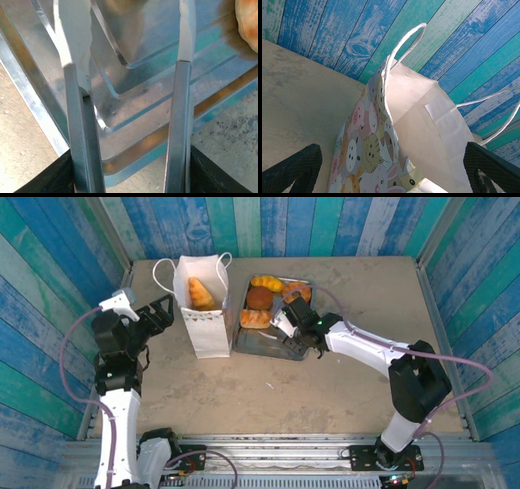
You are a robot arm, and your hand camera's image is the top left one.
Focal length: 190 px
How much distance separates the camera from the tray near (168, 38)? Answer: Around 19.0 centimetres.
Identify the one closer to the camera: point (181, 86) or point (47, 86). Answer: Point (181, 86) is nearer.
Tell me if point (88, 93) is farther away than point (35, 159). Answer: no
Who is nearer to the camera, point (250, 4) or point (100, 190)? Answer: Going with point (100, 190).
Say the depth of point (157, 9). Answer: I'd say 18.5 centimetres.
